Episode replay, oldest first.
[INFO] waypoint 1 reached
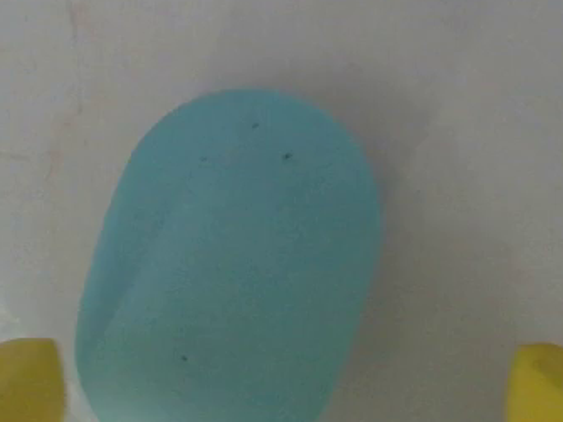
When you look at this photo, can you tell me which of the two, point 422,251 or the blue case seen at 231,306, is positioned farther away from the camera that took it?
point 422,251
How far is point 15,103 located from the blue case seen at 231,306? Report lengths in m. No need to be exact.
Just about 0.06 meters.
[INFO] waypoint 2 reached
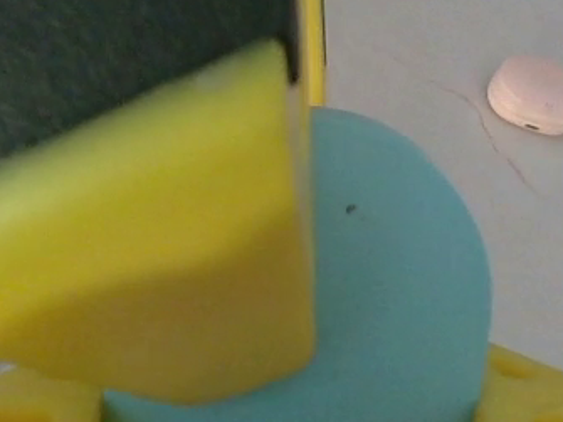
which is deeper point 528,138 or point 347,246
The more distant is point 528,138.
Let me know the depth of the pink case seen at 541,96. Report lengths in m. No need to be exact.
That's 0.38 meters.
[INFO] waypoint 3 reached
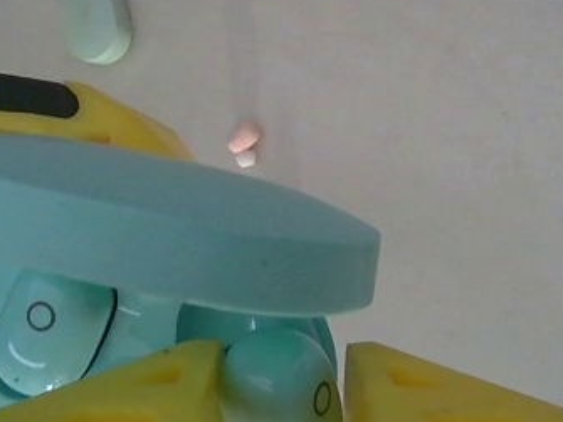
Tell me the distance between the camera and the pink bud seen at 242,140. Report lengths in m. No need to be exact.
The camera is 0.39 meters from the pink bud seen at 242,140.
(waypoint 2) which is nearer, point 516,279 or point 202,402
I'd say point 202,402.
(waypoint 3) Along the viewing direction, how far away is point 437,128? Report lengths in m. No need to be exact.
That's 0.37 meters.
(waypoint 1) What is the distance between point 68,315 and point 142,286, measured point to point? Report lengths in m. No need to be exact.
It's about 0.03 meters.
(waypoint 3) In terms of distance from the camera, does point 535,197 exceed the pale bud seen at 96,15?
No.
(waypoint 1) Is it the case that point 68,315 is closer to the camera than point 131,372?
No.
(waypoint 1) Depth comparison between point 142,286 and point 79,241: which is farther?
I'd go with point 79,241.
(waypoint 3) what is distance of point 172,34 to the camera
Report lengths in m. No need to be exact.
Roughly 0.42 meters.
